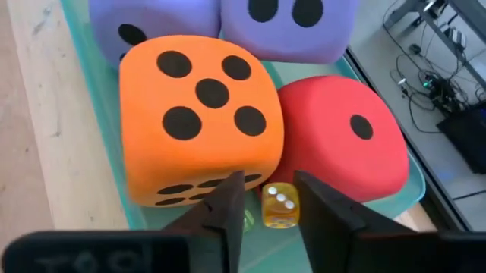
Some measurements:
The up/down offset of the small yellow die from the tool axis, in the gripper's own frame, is 6 mm down.
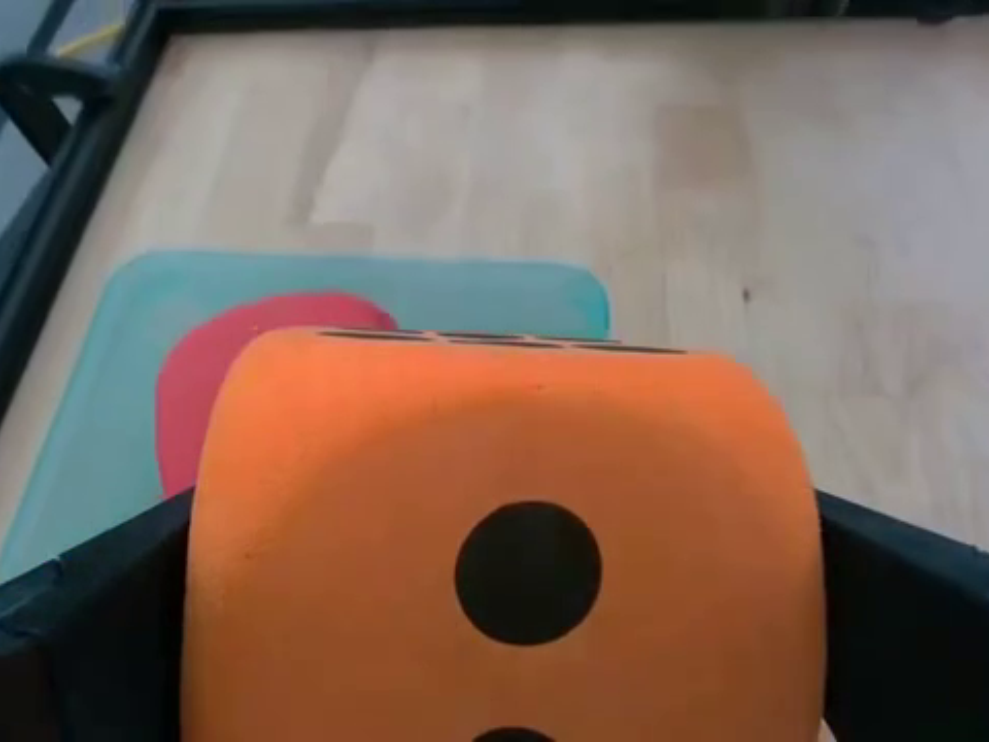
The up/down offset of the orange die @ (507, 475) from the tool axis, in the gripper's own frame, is 20 mm up.
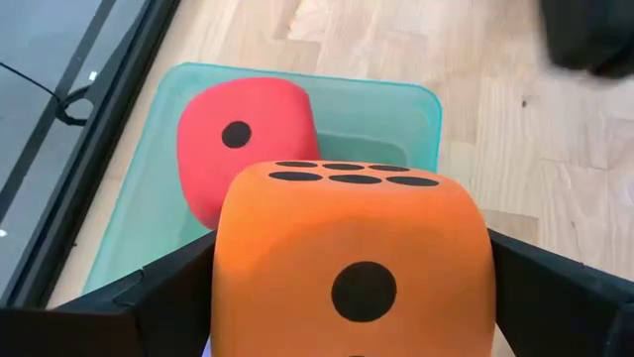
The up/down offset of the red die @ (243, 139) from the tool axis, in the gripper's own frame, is 19 mm up.
